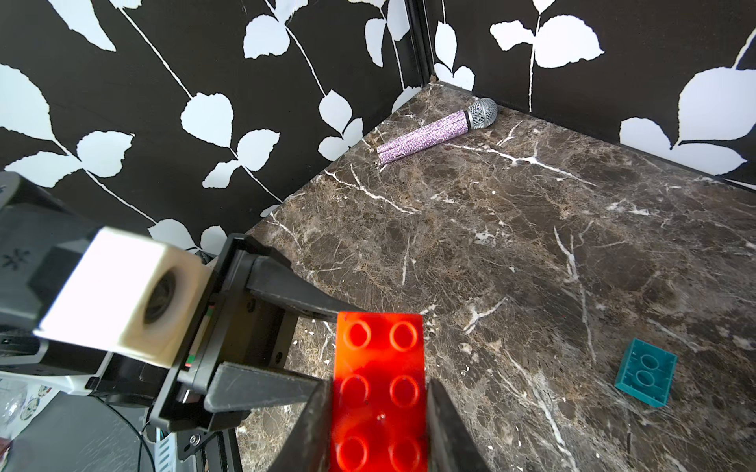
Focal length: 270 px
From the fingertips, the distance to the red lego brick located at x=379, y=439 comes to 14 millimeters.
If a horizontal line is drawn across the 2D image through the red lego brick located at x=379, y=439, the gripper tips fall above it.
